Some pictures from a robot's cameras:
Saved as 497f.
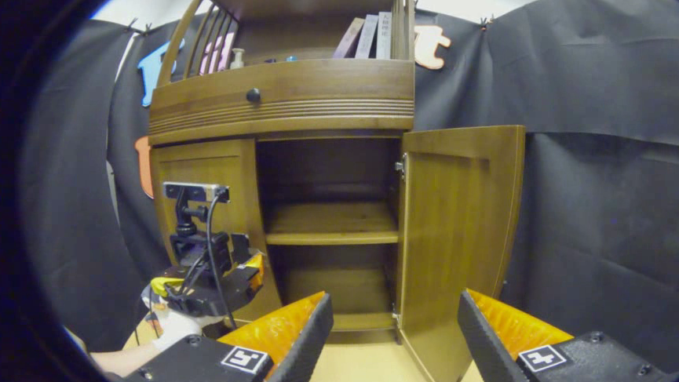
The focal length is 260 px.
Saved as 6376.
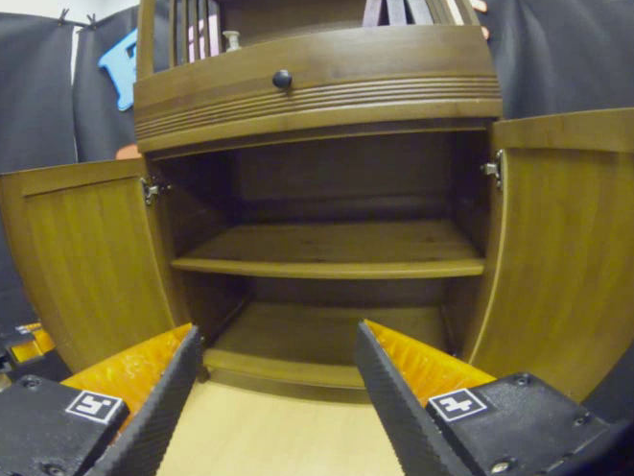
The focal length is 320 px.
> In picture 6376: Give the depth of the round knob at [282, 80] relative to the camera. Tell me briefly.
About 0.322 m from the camera.
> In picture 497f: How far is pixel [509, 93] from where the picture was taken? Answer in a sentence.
The camera is 0.767 m from pixel [509, 93].
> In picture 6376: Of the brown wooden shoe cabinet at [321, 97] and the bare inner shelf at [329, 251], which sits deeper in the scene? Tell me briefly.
Farther: the bare inner shelf
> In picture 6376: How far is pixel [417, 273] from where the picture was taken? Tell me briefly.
0.408 m, roughly.
